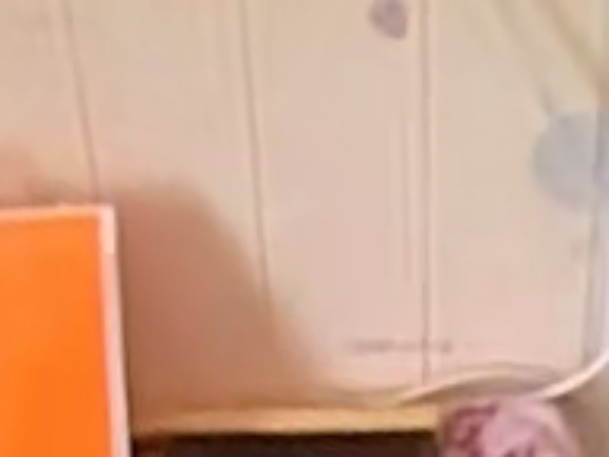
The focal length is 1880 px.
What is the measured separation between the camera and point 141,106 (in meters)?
1.264

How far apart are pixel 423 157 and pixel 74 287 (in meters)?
0.244

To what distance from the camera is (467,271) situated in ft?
4.171

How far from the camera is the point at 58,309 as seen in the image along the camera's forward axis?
1.231 meters

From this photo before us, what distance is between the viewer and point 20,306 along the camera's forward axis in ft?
4.021

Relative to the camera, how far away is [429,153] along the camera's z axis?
122.7 centimetres

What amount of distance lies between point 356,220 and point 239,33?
14.9 centimetres

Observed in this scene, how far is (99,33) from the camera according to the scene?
1.245 meters

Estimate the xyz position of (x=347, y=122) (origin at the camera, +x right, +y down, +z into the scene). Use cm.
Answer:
(2.8, -7.0, 125.2)

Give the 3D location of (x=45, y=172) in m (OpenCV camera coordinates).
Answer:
(-0.179, -0.038, 1.301)

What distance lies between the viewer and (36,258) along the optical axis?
1216 mm

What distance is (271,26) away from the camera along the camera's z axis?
1248mm

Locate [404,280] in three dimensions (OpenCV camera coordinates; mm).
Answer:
(68, 36, 1284)

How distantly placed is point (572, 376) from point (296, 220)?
21.9 cm

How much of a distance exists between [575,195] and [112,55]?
1.044 feet

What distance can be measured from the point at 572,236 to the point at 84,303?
1.056 feet

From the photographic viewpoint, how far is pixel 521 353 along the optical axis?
1306mm

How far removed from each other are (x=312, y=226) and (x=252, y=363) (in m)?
0.122
